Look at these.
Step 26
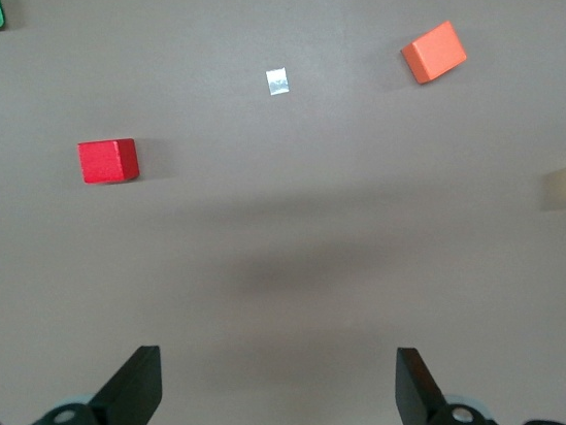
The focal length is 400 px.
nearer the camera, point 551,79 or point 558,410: point 551,79
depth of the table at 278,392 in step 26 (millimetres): 603
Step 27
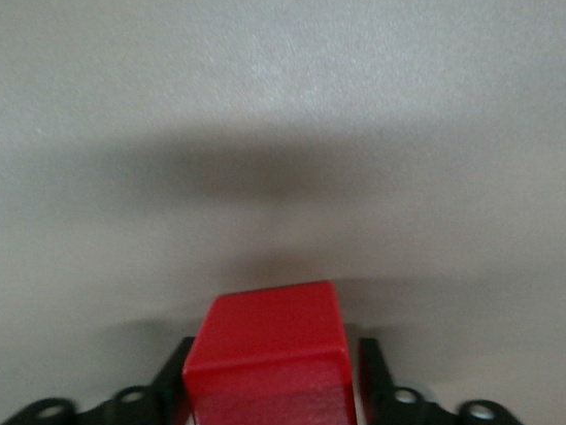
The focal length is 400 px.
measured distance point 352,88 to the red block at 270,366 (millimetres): 98
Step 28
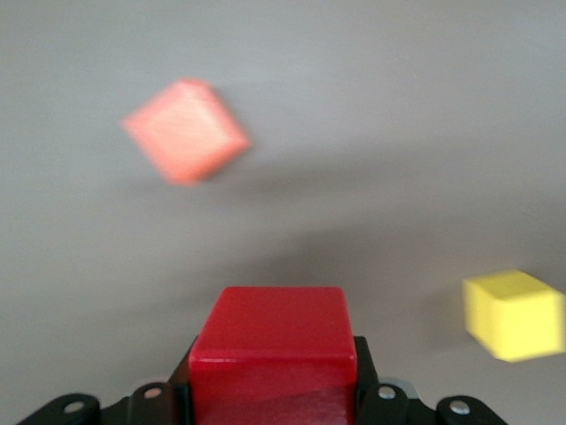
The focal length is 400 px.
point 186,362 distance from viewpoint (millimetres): 136
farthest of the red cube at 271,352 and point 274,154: point 274,154
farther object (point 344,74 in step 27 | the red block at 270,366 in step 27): point 344,74 in step 27
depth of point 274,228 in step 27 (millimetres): 156
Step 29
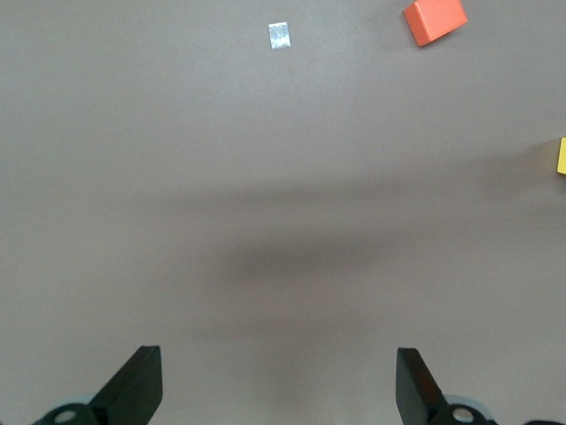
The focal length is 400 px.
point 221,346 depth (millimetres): 630
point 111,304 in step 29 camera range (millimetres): 616
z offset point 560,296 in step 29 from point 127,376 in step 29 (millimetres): 462
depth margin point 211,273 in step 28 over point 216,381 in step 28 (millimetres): 202
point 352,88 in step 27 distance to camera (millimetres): 143
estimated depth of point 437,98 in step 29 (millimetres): 523
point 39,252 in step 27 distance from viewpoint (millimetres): 161
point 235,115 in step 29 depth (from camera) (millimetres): 538
